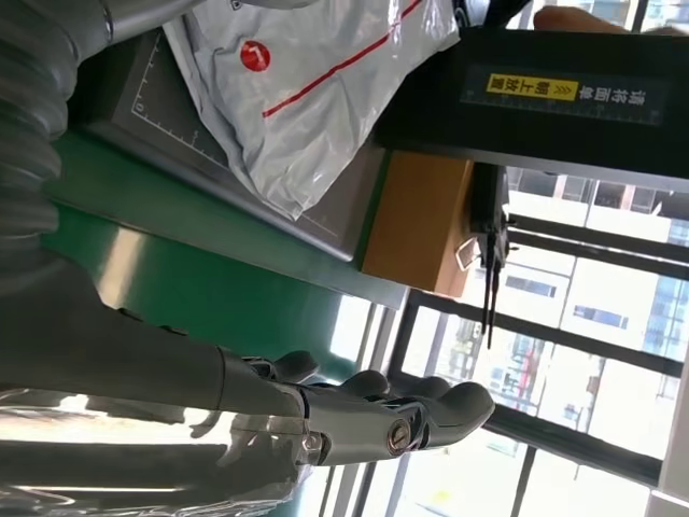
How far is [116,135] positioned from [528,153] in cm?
39.6

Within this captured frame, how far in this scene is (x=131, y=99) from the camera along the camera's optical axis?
0.28 m

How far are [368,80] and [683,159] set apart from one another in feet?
1.03

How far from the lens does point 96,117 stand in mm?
266

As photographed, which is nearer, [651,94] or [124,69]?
[124,69]

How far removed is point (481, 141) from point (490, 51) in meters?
0.11

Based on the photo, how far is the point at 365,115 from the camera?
0.38m

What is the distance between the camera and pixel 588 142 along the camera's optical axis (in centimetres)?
46.5

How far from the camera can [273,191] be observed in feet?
1.15

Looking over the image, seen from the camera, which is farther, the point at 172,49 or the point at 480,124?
the point at 480,124

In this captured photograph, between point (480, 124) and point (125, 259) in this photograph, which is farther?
point (480, 124)

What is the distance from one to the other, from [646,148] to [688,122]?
0.04m

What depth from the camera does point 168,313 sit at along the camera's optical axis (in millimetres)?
401

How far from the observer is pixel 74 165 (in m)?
0.28

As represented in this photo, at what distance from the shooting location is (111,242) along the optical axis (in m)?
0.33

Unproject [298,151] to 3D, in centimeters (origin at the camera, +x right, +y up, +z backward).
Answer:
(-3.4, 8.0, -35.1)

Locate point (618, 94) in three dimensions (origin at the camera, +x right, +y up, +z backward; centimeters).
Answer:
(28.1, 16.8, -45.9)

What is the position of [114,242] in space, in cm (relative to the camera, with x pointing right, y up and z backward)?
(-16.1, 1.1, -33.4)

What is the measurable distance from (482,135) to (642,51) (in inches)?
6.89

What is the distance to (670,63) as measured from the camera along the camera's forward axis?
443mm

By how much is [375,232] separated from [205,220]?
1.139 feet
